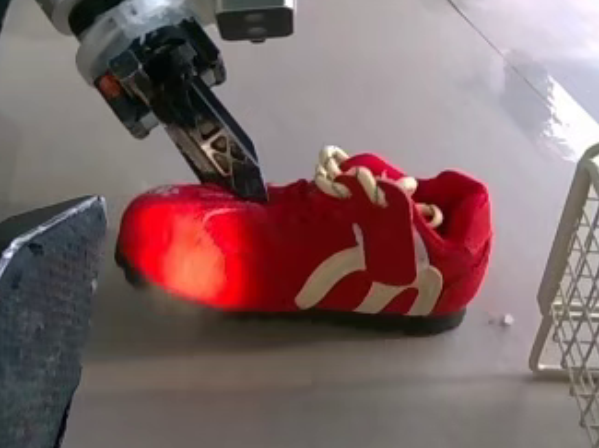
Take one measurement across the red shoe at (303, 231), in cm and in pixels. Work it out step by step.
True size ~ 15.1 cm
Edge pixels: (126, 210), (489, 254)
Apparent size = sqrt((489 - 126)**2 + (254 - 210)**2) = 366 px
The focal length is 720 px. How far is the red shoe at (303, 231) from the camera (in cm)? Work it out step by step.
Distance = focal length * true size / apparent size = 720 * 15.1 / 366 = 29.7 cm
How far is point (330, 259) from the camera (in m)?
0.294
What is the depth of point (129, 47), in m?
0.323
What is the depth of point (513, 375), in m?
0.301
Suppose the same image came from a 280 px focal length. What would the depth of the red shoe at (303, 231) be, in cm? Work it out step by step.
Distance = focal length * true size / apparent size = 280 * 15.1 / 366 = 11.6 cm
